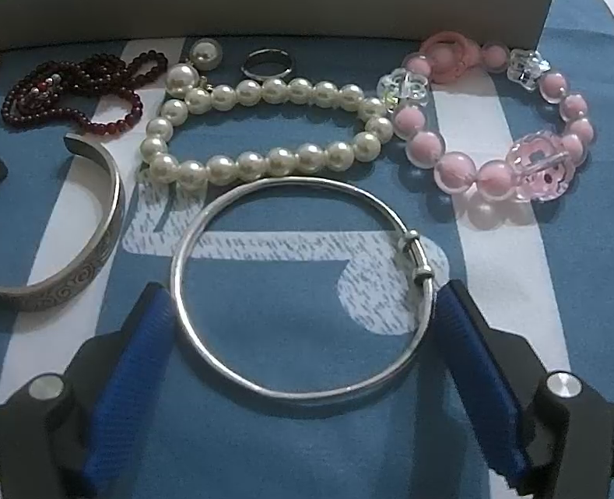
depth reading for the spot at pixel (525, 1) ... 6.3 inches
the spot at pixel (468, 15) camera distance ... 6.7 inches
the spot at pixel (421, 49) vs the spot at pixel (103, 256) depth delta ... 1.7 inches
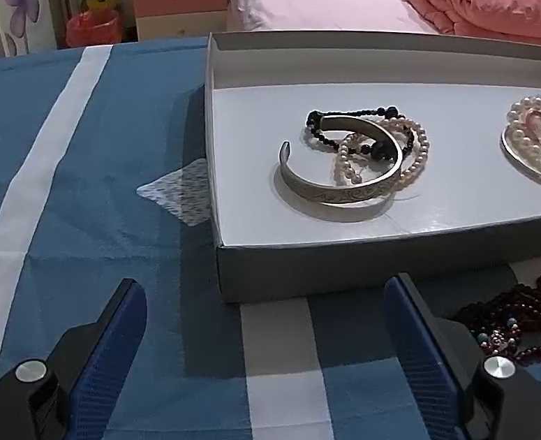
depth reading for the spot at pixel (195, 288) ... 7.0 inches
the spot at pixel (465, 149) camera distance ... 9.9 inches
the spot at pixel (256, 15) vs the spot at pixel (1, 132) depth delta ... 39.2 inches
